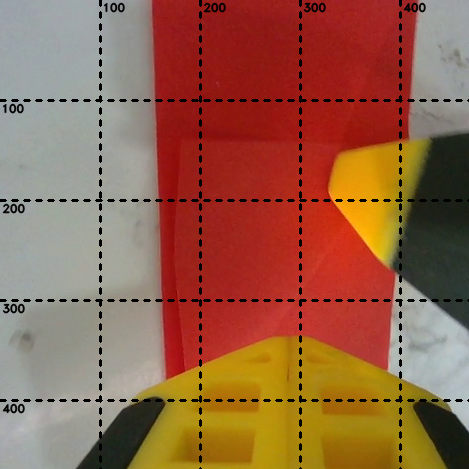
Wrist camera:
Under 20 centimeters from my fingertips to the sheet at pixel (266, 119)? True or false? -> true
